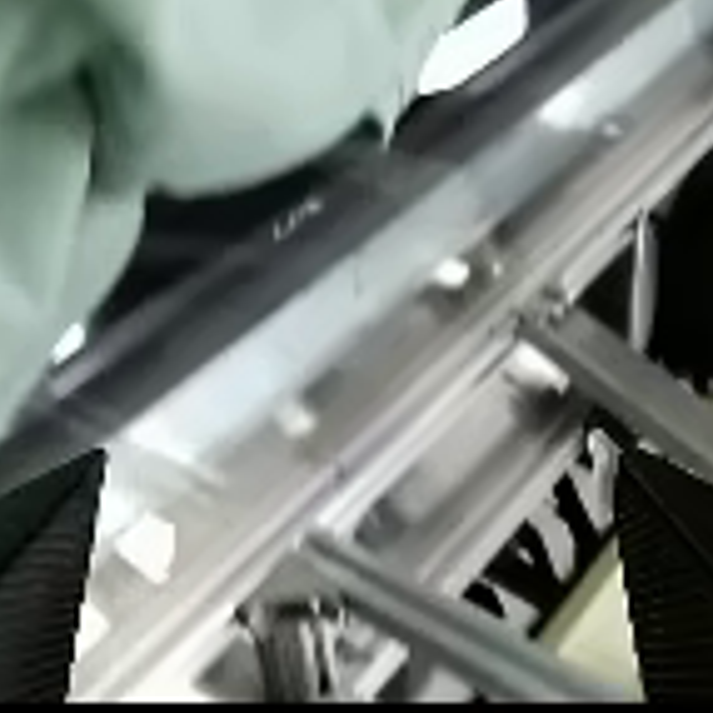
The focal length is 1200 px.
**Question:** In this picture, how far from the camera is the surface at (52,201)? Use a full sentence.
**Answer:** In this image, the depth of the surface at (52,201) is roughly 12.7 in.

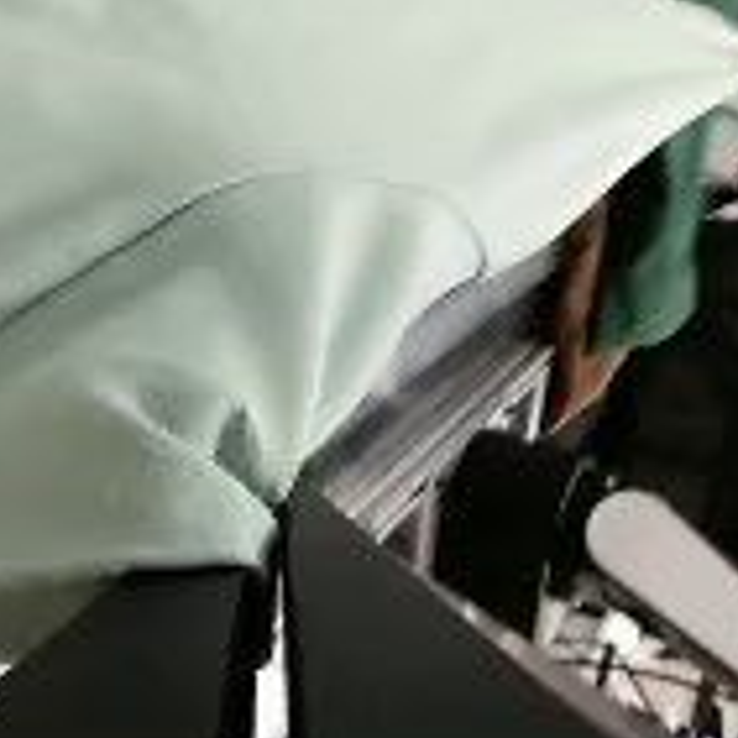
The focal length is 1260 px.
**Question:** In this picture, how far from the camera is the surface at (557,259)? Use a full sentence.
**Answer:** In this image, the depth of the surface at (557,259) is roughly 37.8 in.

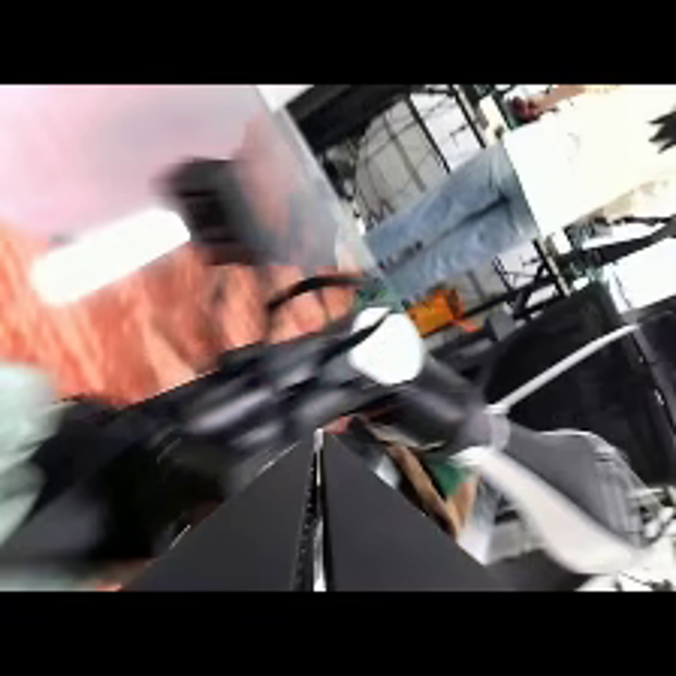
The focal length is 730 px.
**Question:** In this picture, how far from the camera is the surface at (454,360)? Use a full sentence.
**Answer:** In this image, the depth of the surface at (454,360) is roughly 75.3 in.

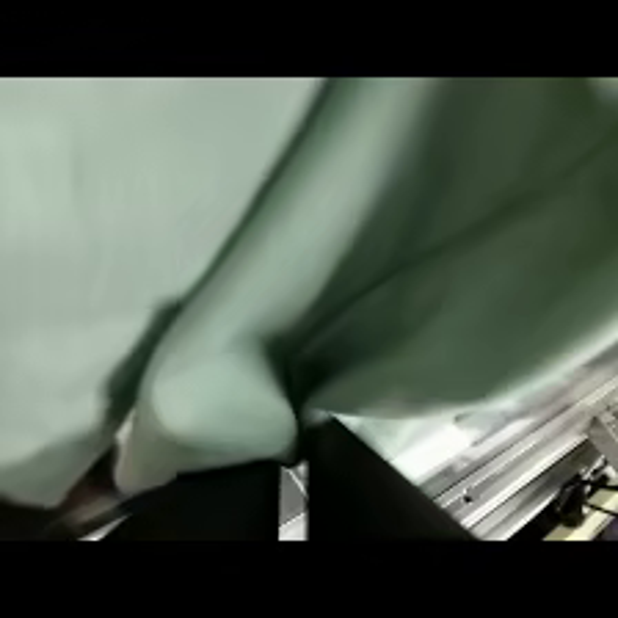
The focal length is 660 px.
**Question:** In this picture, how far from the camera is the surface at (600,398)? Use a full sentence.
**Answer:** In this image, the depth of the surface at (600,398) is roughly 18.9 in.

